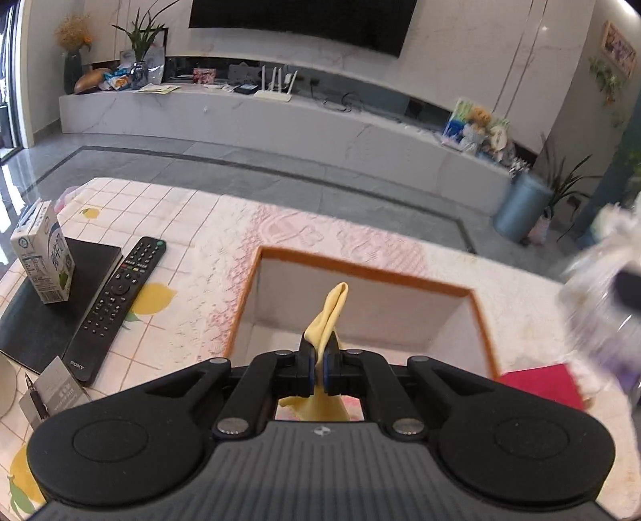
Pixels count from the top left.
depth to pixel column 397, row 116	162 cm.
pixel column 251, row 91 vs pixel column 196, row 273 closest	Pixel column 196, row 273.
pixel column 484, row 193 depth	159 cm.
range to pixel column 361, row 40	123 cm.
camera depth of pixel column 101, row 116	140 cm.
